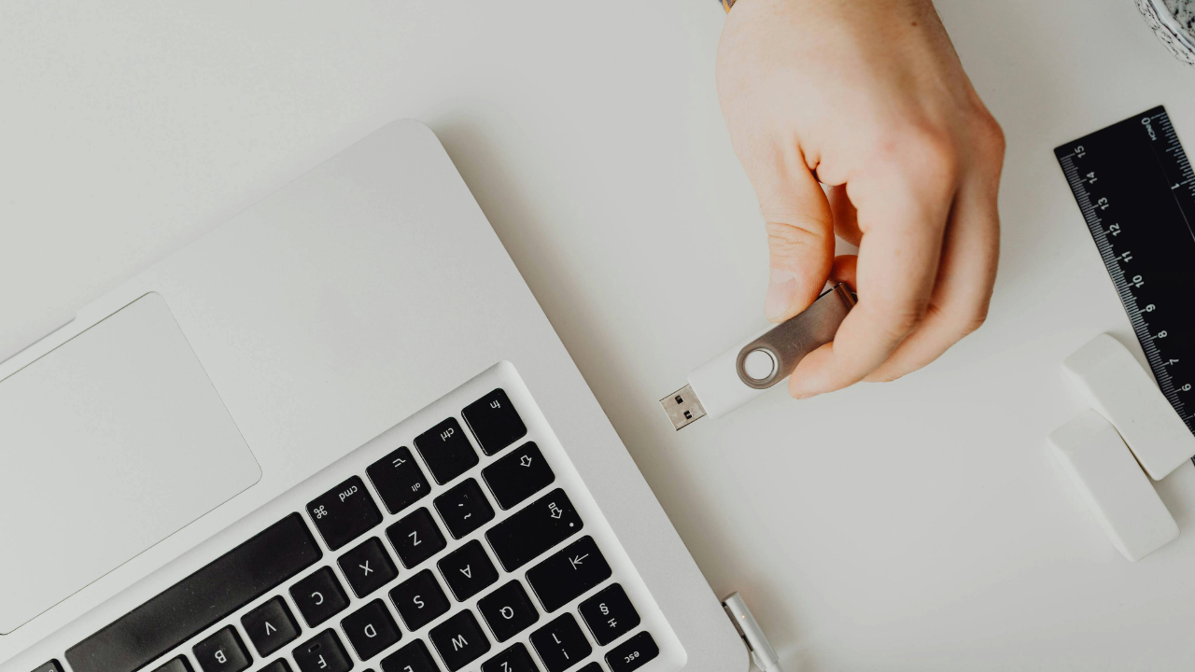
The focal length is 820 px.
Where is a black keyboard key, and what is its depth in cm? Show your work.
Position in the image: (534, 530)
Opposite edges: (495, 553), (571, 506)
Apparent size = √((571 − 495)² + (553 − 506)²) = 89 px
Actual size ≈ 3.1 cm
Distance = focal length × actual size ÷ apparent size = 820 × 3.1 ÷ 89 = 28.6 cm
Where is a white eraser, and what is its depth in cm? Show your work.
Position in the image: (1114, 485)
Opposite edges: (1070, 422), (1157, 549)
Apparent size = √((1157 − 1070)² + (549 − 422)²) = 154 px
Actual size ≈ 5.7 cm
Distance = focal length × actual size ÷ apparent size = 820 × 5.7 ÷ 154 = 30.4 cm
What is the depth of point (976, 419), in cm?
31.1
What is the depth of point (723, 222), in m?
0.31
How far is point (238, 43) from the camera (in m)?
0.31
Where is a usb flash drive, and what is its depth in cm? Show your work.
Position in the image: (758, 360)
Opposite edges: (669, 417), (853, 298)
Apparent size = √((853 − 669)² + (417 − 298)²) = 219 px
Actual size ≈ 7.8 cm
Distance = focal length × actual size ÷ apparent size = 820 × 7.8 ÷ 219 = 29.2 cm
